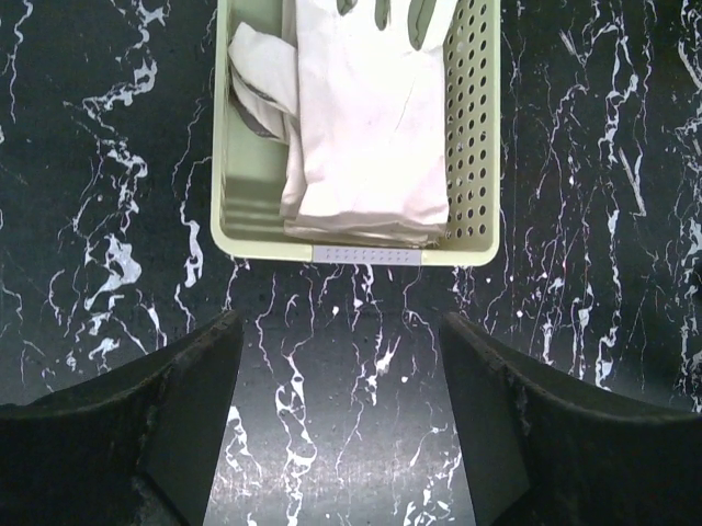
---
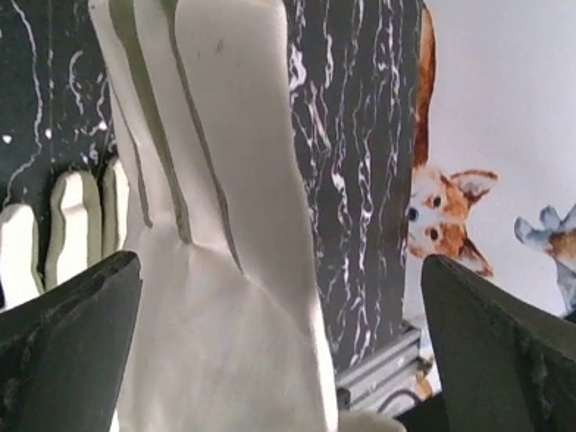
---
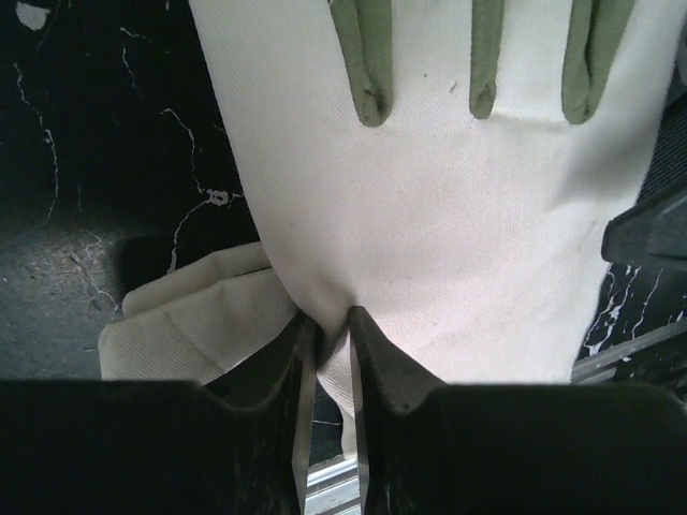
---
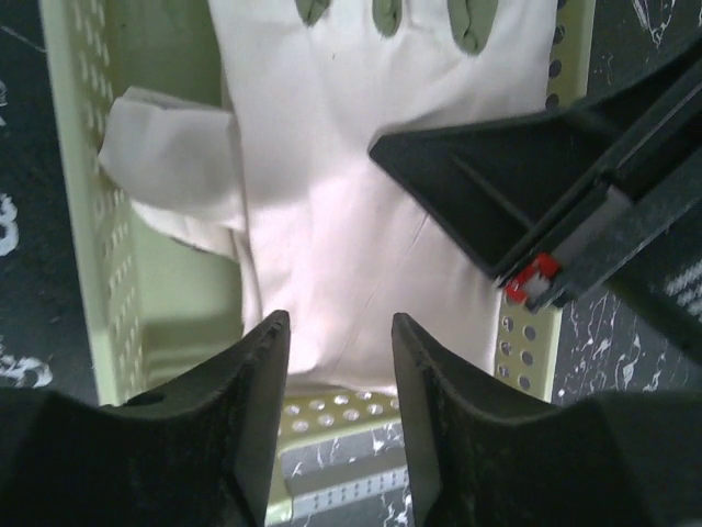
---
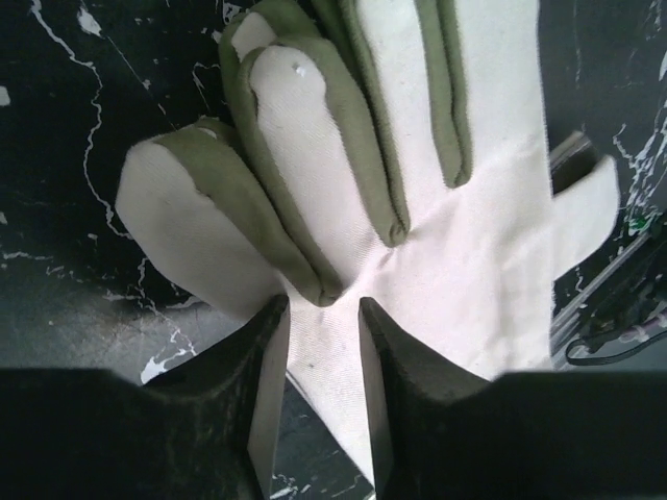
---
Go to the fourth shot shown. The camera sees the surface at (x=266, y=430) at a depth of 9.9 cm.
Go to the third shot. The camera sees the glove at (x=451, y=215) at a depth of 15.7 cm.
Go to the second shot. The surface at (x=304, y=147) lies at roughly 57.2 cm from the camera.
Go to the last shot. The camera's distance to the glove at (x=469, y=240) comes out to 17.3 cm.
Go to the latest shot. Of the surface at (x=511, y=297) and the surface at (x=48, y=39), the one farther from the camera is the surface at (x=511, y=297).
